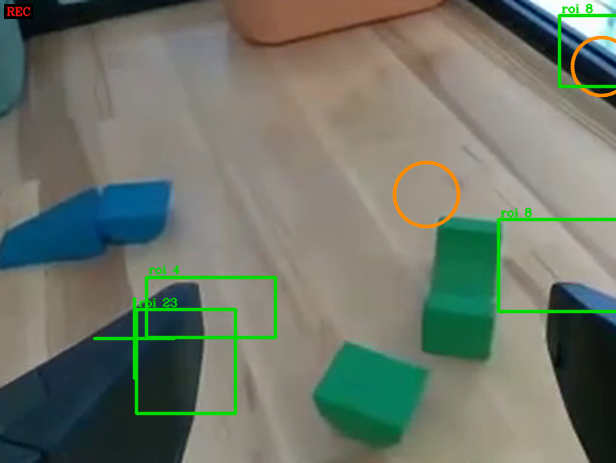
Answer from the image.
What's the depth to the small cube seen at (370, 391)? 10.5 inches.
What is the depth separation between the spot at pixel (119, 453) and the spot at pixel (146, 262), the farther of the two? 11.3 inches.
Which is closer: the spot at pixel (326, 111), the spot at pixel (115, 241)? The spot at pixel (115, 241).
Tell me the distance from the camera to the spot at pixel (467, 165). 15.7 inches.
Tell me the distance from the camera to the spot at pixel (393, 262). 13.6 inches.
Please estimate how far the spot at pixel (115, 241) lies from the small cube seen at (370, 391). 7.0 inches.
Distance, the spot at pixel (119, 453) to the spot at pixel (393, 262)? 10.9 inches.
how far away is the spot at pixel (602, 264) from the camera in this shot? 13.1 inches.
